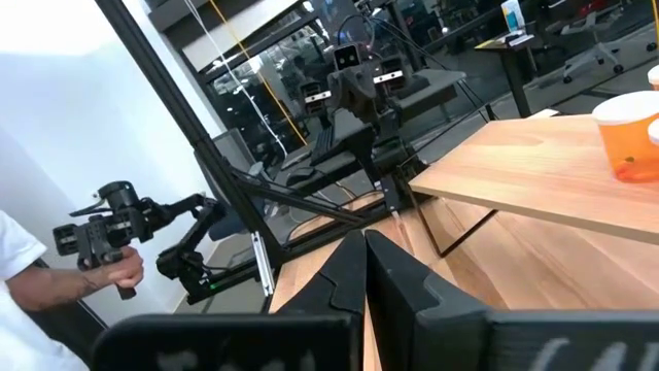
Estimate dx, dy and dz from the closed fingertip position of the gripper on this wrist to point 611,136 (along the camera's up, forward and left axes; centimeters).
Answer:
(5.9, 16.5, -21.8)

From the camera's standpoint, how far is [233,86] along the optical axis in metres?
3.66

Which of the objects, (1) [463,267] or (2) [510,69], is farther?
(2) [510,69]

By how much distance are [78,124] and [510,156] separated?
297.8 cm

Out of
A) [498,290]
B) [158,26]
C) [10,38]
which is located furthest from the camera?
[158,26]

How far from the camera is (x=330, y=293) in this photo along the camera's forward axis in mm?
64

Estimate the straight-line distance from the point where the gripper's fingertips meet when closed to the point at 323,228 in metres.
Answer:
0.74

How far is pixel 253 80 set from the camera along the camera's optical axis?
364.6 cm

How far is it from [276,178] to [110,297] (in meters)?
2.11

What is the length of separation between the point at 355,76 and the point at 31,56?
2.90m

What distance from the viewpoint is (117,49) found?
2.88 m

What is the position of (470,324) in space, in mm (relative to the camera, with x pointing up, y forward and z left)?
(-17, 40, -16)

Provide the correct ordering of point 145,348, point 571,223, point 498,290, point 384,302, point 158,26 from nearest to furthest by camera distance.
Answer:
1. point 145,348
2. point 384,302
3. point 571,223
4. point 498,290
5. point 158,26

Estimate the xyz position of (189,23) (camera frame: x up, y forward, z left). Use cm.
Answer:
(169.1, 344.8, 152.2)

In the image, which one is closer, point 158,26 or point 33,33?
point 33,33

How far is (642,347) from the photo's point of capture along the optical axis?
3.5 centimetres

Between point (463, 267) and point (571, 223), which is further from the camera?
point (463, 267)

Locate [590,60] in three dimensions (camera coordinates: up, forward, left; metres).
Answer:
(1.190, 3.139, -2.420)

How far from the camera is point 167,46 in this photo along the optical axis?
3410mm

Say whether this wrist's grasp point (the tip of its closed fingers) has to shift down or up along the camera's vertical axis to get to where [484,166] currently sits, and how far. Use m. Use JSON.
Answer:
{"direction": "up", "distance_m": 0.044}

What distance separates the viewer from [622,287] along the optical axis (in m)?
0.36

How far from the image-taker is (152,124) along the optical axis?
2.96 m

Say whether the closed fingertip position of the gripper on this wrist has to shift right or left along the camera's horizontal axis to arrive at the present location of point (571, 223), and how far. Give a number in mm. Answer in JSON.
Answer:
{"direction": "right", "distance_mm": 197}

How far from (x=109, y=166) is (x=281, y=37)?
2.06 metres

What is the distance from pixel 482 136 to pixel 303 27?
132.36 inches

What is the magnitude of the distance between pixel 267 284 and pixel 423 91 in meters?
0.77

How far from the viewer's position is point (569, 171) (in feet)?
1.12
